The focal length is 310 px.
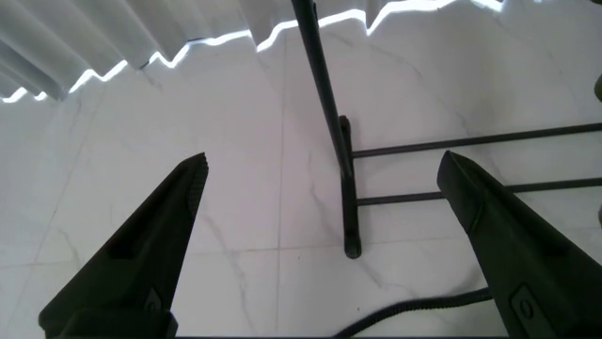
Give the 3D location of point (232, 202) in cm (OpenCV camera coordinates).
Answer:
(-18.5, 9.1, 85.3)

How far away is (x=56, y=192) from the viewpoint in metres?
1.02

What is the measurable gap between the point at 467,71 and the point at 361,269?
2.136 feet

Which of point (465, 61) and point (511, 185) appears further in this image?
point (465, 61)

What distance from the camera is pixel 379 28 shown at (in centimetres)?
103.8

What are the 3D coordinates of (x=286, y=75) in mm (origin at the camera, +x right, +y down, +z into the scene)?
(-42, -321, 1032)

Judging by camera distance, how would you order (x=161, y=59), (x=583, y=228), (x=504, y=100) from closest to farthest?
(x=583, y=228)
(x=504, y=100)
(x=161, y=59)

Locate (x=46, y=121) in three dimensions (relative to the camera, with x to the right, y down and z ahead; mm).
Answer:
(-1006, -194, 1197)

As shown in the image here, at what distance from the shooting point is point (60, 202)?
0.99 m

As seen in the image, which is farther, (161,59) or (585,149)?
(161,59)

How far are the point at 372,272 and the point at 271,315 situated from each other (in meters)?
0.25

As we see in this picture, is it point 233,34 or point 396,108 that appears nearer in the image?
point 396,108

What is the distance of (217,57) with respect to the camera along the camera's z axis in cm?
115.4

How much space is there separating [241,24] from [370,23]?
467 millimetres

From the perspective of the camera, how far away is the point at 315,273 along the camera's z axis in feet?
2.35

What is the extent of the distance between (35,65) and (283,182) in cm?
111.3

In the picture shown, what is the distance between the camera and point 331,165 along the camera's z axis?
0.83 m

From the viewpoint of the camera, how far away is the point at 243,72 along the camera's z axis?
3.562 feet

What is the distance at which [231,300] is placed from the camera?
2.391 ft

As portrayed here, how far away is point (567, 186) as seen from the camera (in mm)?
684

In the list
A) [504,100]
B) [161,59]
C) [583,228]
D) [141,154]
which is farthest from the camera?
[161,59]

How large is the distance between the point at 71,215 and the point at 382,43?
3.765 ft

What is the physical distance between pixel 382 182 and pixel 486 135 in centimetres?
29.7
